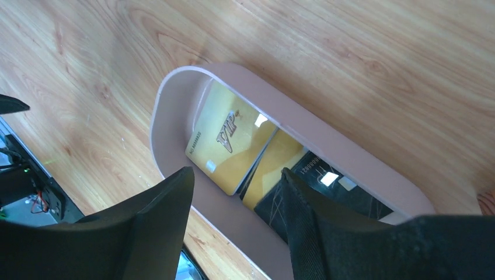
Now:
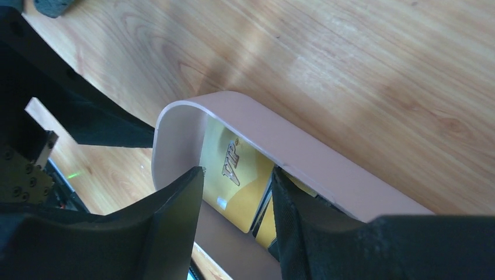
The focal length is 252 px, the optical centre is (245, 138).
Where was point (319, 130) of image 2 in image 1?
[277, 82]
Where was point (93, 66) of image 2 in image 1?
[72, 43]
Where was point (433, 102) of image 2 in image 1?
[360, 49]
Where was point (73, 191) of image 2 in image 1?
[50, 176]
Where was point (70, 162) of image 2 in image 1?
[47, 146]
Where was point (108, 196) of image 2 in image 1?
[88, 175]
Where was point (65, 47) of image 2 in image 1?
[42, 25]
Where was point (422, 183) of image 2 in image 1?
[357, 117]
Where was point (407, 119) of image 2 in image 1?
[343, 65]
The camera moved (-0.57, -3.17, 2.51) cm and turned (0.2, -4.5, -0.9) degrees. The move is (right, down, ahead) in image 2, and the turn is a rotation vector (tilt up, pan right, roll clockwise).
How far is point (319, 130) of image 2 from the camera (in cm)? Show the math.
Match in image 1: (277, 82)
Lens distortion: small
With the camera's turn undone = (277, 82) rotated by (-0.2, 4.5, 0.9) degrees = (298, 83)
Disparity in y = 83 - 130 = -47 px
Pixels from centre = 83 - 138 = -55 px
Depth = (focal length * move down - pixels from centre * move ahead) / disparity = (252 * (-3.17) - (-55) * 2.51) / (-47) = (-798.84 - (-138.05)) / (-47) = -660.79 / (-47) = 14.1 cm
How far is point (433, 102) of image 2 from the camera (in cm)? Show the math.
Match in image 1: (360, 49)
Lens distortion: small
With the camera's turn undone = (360, 49) rotated by (-0.2, 4.5, 0.9) degrees = (386, 48)
Disparity in y = 48 - 102 = -54 px
Pixels from centre = 48 - 138 = -90 px
Depth = (focal length * move down - pixels from centre * move ahead) / disparity = (252 * (-3.17) - (-90) * 2.51) / (-54) = (-798.84 - (-225.9)) / (-54) = -572.94 / (-54) = 10.6 cm
